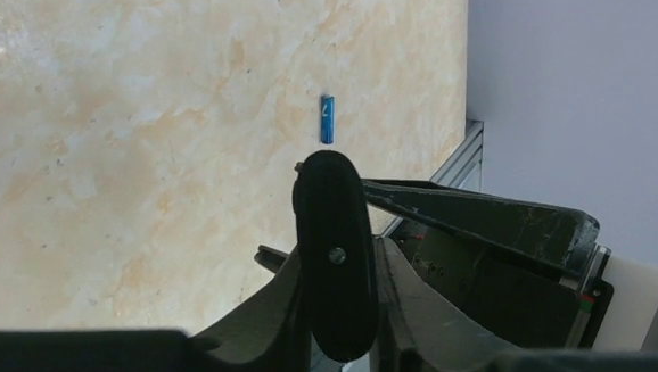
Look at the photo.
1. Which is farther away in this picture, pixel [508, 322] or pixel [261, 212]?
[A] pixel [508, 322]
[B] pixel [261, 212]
B
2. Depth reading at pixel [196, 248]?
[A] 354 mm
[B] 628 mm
A
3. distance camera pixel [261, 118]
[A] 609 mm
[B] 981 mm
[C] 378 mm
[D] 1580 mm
C
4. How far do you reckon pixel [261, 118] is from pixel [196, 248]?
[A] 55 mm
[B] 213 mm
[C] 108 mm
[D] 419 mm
C
